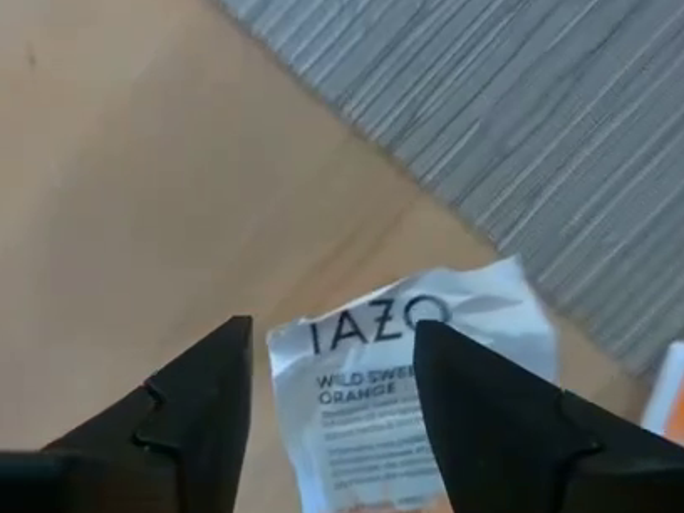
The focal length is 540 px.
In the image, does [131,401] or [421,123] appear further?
[421,123]

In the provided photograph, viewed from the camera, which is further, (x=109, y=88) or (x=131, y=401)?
(x=109, y=88)

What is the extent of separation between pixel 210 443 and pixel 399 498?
0.249 ft

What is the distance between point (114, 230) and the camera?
0.394 feet

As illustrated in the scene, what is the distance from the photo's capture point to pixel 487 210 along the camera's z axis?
0.408 feet

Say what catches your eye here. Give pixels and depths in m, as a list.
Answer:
- white-and-orange sachet [401, 399]: 0.127 m

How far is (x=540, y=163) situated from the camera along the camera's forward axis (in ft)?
0.407

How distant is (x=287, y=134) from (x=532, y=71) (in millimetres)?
55

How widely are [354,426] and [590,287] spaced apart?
62 mm

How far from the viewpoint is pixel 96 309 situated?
4.79 inches

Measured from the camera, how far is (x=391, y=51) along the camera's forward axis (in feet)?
0.393

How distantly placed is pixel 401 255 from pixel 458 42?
0.158 feet

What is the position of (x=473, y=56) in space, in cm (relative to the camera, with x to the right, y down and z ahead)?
(2.9, -4.4, 12.1)

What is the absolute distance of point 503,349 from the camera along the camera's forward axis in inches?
4.86

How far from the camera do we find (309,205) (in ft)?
0.401

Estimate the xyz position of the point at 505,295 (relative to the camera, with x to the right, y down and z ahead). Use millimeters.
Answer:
(36, 9, 126)

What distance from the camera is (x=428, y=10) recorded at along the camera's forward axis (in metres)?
0.119
